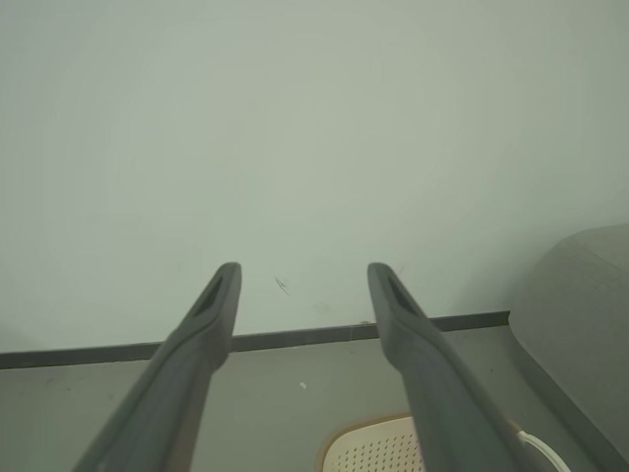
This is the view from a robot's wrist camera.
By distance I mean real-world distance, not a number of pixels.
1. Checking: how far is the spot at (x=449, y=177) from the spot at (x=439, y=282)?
Roughly 240mm.
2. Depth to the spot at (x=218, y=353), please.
Around 85mm.
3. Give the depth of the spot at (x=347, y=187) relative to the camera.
Around 566mm.
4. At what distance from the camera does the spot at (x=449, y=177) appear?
I'd estimate 581mm.
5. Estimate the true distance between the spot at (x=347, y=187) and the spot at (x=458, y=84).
Approximately 242mm.
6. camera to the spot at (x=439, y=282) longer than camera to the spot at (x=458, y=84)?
yes
